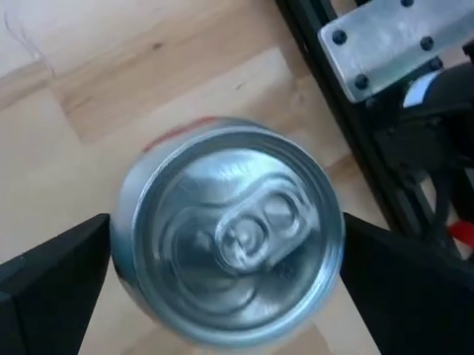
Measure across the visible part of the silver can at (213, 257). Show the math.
True size ≈ 6.0 cm
Edges: (172, 328), (285, 139)
Size in pixels = sqrt((285 - 172)^2 + (328 - 139)^2) = 220 px
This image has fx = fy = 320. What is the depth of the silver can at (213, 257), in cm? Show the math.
Distance from the camera = focal length * true size / size in pixels = 320 * 6.0 / 220 = 8.7 cm
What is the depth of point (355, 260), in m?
0.092
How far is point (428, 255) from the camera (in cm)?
7.3
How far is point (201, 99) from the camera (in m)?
0.205
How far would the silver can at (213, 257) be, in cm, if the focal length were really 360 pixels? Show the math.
Distance from the camera = focal length * true size / size in pixels = 360 * 6.0 / 220 = 9.8 cm
